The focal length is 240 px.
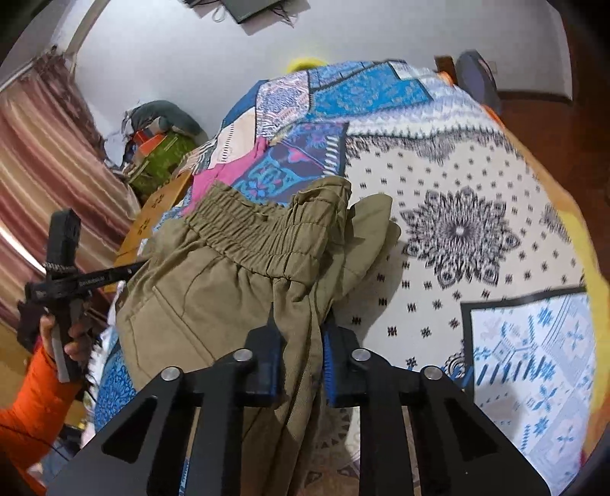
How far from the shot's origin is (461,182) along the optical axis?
18.2cm

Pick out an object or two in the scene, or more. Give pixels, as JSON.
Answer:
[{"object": "curtain", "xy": [41, 160]}, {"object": "pants", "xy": [228, 275]}]

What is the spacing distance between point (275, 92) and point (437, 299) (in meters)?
0.694

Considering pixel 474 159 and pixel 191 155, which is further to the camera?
pixel 191 155

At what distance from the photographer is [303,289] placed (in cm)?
13.0

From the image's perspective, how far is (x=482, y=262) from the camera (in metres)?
0.137

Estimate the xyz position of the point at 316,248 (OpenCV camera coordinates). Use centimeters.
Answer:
(1.1, -0.3, 13.8)

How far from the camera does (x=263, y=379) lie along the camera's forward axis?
2.69 inches

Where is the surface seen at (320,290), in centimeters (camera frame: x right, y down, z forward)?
(1.3, 2.1, 13.1)

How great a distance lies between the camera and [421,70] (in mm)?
341

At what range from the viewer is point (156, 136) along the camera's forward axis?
4.347ft

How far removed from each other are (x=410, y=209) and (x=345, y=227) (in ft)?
0.271

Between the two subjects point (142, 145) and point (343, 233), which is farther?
point (142, 145)

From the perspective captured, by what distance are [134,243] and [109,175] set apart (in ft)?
3.988

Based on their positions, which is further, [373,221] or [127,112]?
[127,112]

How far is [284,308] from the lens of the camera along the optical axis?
0.406ft

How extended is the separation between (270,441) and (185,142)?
6.270 ft

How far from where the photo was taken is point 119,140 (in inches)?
54.57
